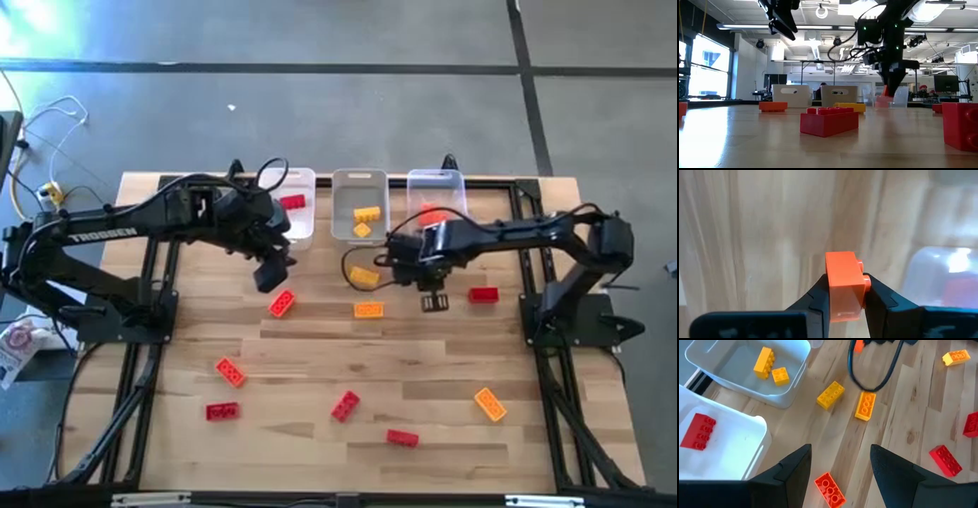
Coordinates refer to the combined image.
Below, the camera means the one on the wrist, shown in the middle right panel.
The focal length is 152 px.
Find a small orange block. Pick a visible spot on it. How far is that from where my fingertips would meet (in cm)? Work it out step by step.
Where the fingertips would meet: at (845, 280), depth ≈ 10.9 cm
Small orange block: at (843, 275), depth ≈ 8.7 cm
Ahead = object depth - fingertip depth = 8.7 - 10.9 = -2.2 cm
Right of the fingertips ≈ -0.3 cm
Down from the fingertips ≈ -0.7 cm
Distance = √(ahead² + right² + down²) = √((-2.2)² + (-0.3)² + (-0.7)²) = 2.3 cm
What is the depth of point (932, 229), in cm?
17.0
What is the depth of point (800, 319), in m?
0.035
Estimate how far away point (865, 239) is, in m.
0.158
